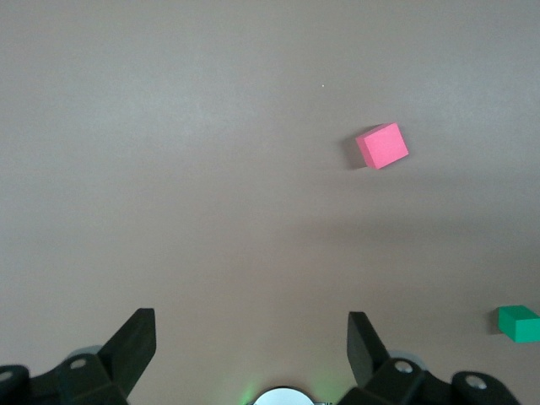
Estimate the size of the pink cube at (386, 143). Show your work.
Real size ≈ 6.9 cm
Opposite edges: (363, 154), (401, 137)
Size in the image = sqrt((401 - 363)^2 + (154 - 137)^2) = 42 px
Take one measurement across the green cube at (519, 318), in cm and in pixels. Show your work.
Real size ≈ 7.1 cm
Opposite edges: (519, 305), (519, 342)
Size in the image = 342 - 305 = 37 px
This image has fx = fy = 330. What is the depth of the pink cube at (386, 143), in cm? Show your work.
Distance from the camera = focal length * real size / size in the image = 330 * 6.9 / 42 = 54.2 cm
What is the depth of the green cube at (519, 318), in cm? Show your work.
Distance from the camera = focal length * real size / size in the image = 330 * 7.1 / 37 = 63.3 cm
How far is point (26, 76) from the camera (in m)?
0.597
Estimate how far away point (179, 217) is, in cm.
64.6
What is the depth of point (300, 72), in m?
0.585
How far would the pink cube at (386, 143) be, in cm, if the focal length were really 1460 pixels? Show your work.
Distance from the camera = focal length * real size / size in the image = 1460 * 6.9 / 42 = 239.9 cm
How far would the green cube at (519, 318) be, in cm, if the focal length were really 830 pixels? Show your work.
Distance from the camera = focal length * real size / size in the image = 830 * 7.1 / 37 = 159.3 cm
